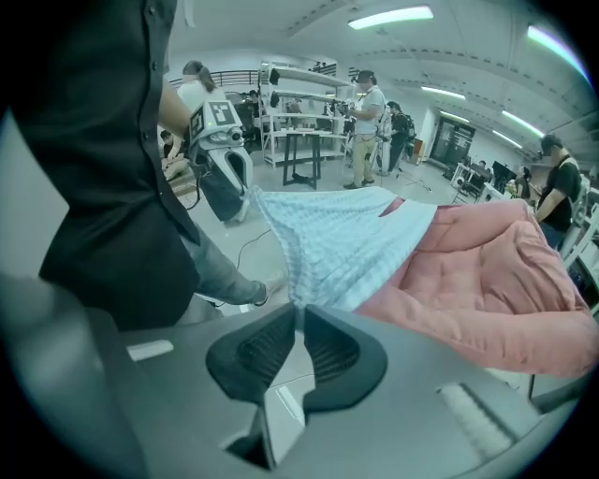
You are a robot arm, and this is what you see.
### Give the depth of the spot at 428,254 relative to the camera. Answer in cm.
About 49.5 cm

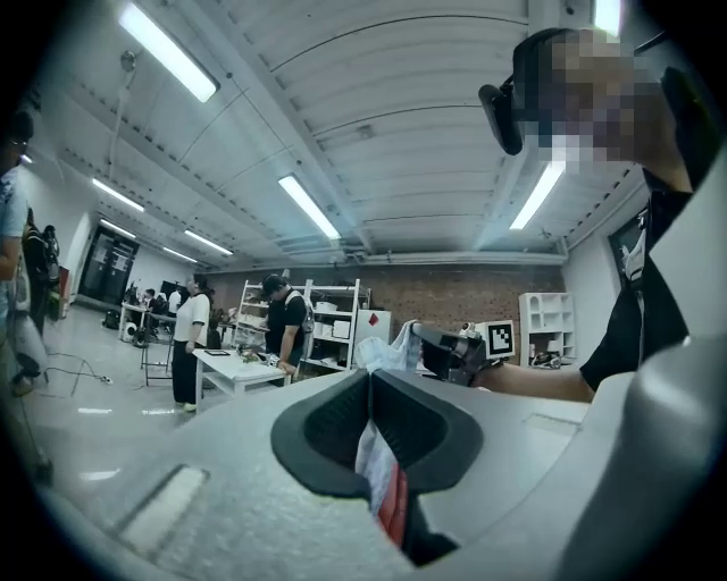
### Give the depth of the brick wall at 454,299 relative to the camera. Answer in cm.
About 290.0 cm

